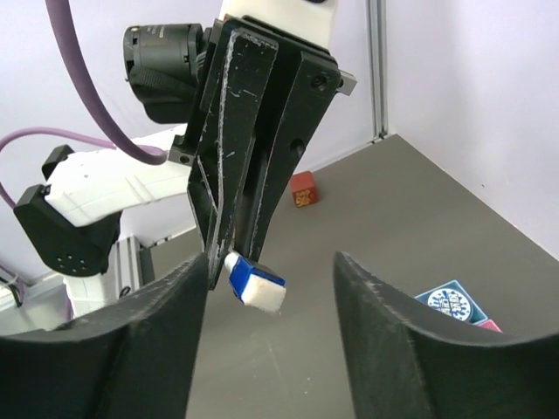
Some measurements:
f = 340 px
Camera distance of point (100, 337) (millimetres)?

61 millimetres

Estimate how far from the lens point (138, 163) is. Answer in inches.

12 inches

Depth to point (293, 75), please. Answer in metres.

0.16 metres

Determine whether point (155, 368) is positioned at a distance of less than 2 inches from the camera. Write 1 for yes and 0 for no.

0

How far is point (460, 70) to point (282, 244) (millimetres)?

478 millimetres

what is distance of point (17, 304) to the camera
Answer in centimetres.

81 centimetres

